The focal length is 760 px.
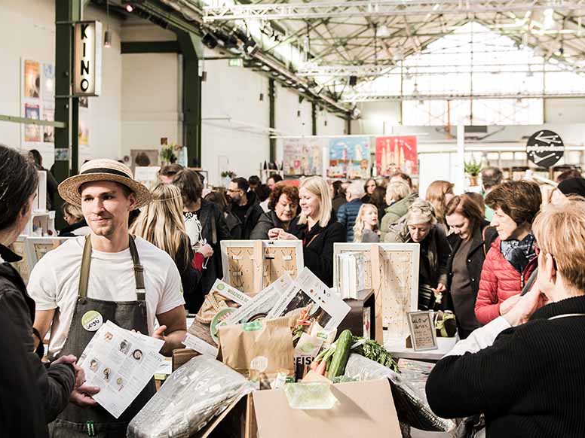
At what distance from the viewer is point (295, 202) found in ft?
20.2

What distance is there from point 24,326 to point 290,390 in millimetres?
742

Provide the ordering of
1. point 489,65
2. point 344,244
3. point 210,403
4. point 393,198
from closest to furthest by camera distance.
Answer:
point 210,403, point 344,244, point 393,198, point 489,65

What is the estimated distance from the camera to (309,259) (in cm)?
489

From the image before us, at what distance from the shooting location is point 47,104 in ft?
44.9

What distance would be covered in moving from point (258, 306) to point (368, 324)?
85 centimetres

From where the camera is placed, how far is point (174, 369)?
2534mm

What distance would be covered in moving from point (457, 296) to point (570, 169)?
10.1 feet

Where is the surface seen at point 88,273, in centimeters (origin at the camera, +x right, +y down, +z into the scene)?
(-70, 19, 262)

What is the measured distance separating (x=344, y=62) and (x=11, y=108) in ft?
58.9

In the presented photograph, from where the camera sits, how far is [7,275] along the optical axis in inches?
66.2

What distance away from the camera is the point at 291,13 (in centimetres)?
1486

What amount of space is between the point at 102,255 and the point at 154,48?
14955 millimetres

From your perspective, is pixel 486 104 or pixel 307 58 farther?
pixel 486 104

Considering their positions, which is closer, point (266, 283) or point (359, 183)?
point (266, 283)

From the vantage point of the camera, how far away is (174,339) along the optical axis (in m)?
2.80

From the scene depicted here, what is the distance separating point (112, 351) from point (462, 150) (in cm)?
953

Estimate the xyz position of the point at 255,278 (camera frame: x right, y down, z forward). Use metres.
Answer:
(-0.21, 0.34, 4.31)

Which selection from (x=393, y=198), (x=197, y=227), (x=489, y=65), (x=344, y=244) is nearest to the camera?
(x=344, y=244)

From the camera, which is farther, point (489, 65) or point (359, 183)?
point (489, 65)

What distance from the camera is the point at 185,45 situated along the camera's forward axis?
16.6m

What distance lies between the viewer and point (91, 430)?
244 centimetres

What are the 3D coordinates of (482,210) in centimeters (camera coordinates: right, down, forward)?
(159, -7, 630)
